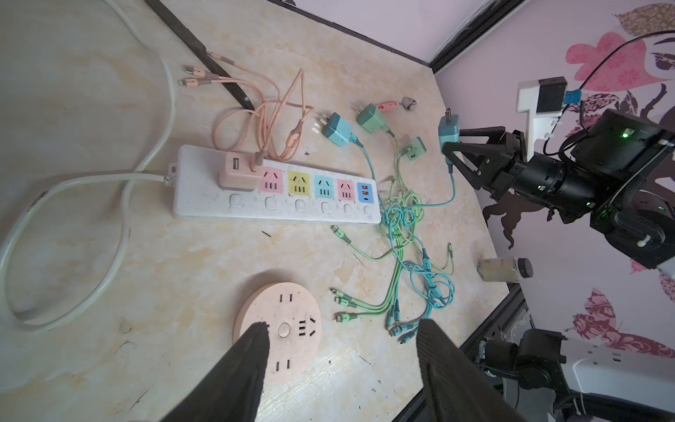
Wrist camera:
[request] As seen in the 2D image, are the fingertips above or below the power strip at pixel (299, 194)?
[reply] Below.
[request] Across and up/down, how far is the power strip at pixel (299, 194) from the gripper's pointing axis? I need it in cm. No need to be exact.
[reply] Left: 6 cm, down: 5 cm.
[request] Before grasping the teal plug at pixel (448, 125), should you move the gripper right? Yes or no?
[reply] Yes.
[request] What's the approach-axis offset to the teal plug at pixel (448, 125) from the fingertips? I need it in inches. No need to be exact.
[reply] 12 in.
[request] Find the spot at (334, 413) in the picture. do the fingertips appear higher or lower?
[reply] Higher.
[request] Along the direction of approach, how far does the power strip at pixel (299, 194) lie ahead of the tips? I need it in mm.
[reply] 241 mm.
